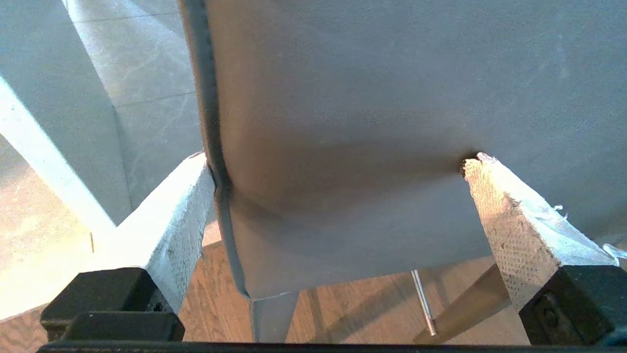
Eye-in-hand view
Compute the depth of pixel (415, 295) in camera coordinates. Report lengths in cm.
80.9cm
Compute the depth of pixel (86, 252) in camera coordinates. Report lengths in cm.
71.9cm
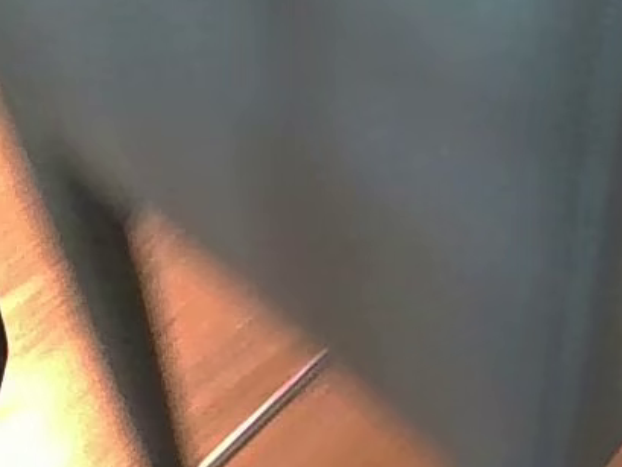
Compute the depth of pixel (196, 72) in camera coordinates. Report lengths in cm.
30.6cm
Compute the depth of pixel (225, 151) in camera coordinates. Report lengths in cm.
32.6cm
